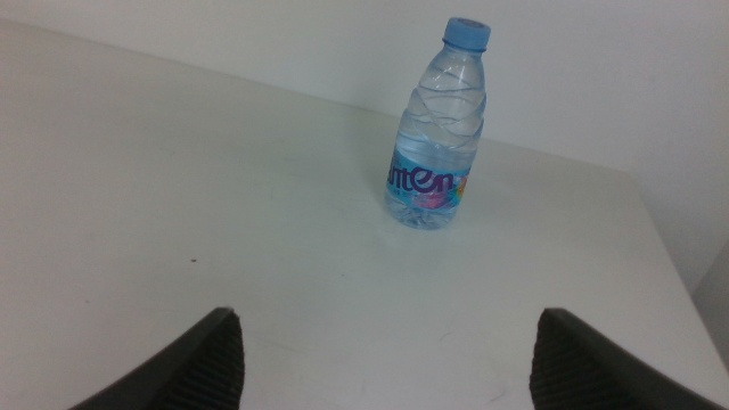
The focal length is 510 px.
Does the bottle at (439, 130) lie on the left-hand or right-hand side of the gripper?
right
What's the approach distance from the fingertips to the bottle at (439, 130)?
~27.7 centimeters
